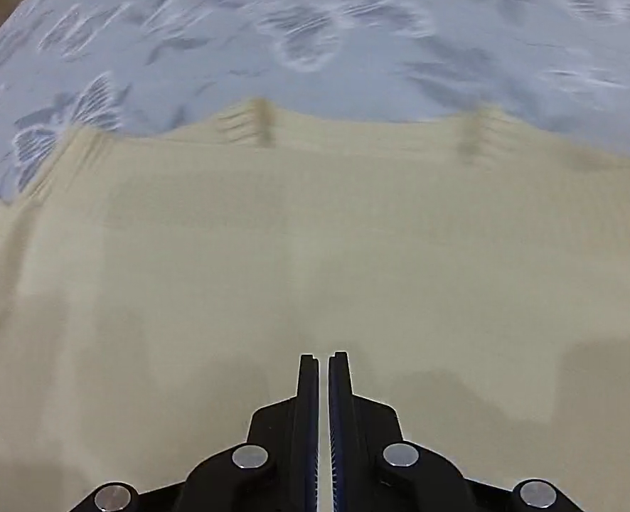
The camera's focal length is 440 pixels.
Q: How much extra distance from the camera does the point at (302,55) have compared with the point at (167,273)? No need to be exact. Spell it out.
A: eight centimetres
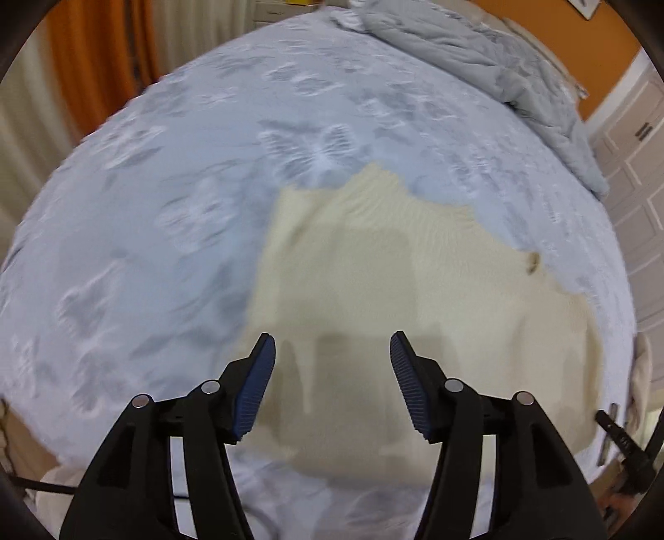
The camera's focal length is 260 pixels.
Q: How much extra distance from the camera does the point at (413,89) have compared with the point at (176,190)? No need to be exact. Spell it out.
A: twenty-two centimetres
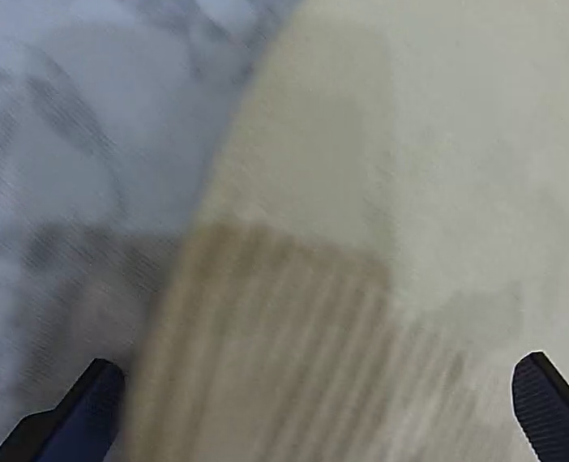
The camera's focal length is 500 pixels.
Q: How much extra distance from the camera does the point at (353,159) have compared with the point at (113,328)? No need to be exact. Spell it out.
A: three centimetres
